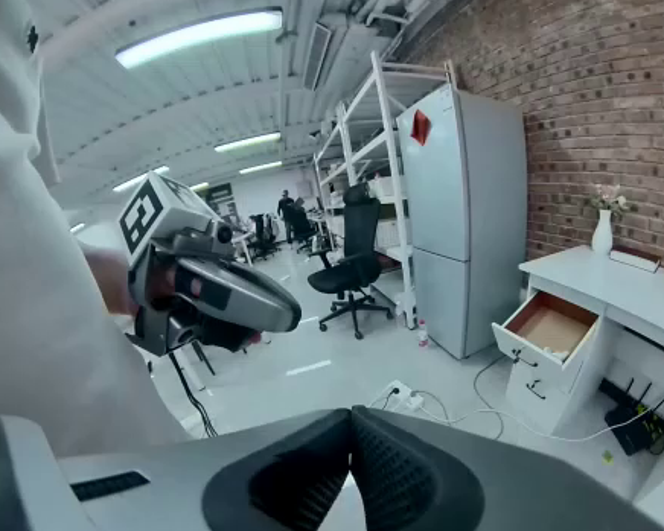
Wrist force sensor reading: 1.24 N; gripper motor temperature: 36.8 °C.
(1) How far apart are pixel [341, 289] and the drawer at [552, 326] in real space, point to point? Reply in plain English.
Solution: Straight-line distance, pixel [341, 289] to the drawer at [552, 326]: 4.6 ft.
(2) Could you estimate how far the drawer at [552, 326] is from the camera? Reply in plain English.
Solution: The camera sees the drawer at [552, 326] at a depth of 2.4 ft.
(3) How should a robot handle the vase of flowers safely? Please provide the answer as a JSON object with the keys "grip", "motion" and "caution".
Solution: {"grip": "Hold the body of the vase gently but securely", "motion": "Lift slowly and keep it upright", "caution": "Avoid crushing the flowers or knocking the vase over"}
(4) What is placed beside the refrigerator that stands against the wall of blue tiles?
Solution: The wall is brick, not blue tile.
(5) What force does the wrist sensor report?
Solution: The wrist sensor reports a force of 1.24 N.
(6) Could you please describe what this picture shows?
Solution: The picture shows an indoor workspace with a tall refrigerator, a black office chair, metal shelving, a white desk with an open drawer, and a person in white holding a gripper device on the left.
(7) Now determine: pixel [139, 212] or pixel [341, 289], which is farther from the camera? Reply in plain English.
Solution: Comparing how far pixel [139, 212] and pixel [341, 289] are from the camera, the farther is pixel [341, 289].
(8) Please give distance of pixel [171, 306] from pixel [497, 248]. Reply in plain English.
Solution: Pixel [497, 248] lies at a distance from pixel [171, 306] of about 5.0 ft.
